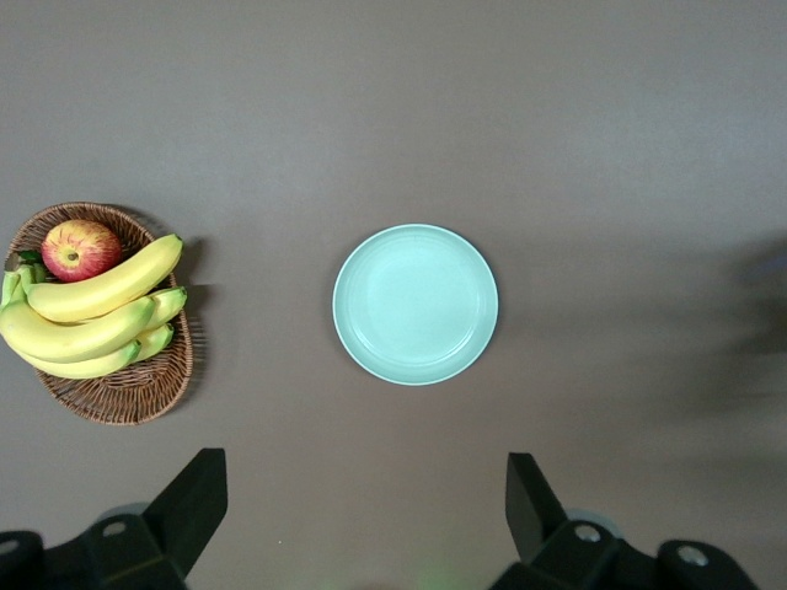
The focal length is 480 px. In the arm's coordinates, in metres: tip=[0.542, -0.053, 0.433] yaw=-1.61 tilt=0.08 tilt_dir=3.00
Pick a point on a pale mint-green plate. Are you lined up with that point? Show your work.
Pale mint-green plate: pixel (413, 291)
Where the gripper would land: (391, 293)
Offset right in the image ≈ 0.027 m
Offset up in the image ≈ 0.001 m
Image right, in the arm's axes = (cos(yaw), sin(yaw)) = (cos(-1.61), sin(-1.61)) = (-0.039, -0.999)
Image up, in the arm's axes = (-sin(yaw), cos(yaw)) = (0.999, -0.039)
Move = offset right * image right + offset up * image up = 0.027 * (-0.039, -0.999) + 0.001 * (0.999, -0.039) = (0.000, -0.027) m
Goal = tip + move = (0.542, -0.053) + (0.000, -0.027) = (0.542, -0.080) m
Length of the move = sqrt(0.000^2 + (-0.027)^2) = 0.027 m
Lined up (within 0.02 m)? 0.027 >= 0.02, so no
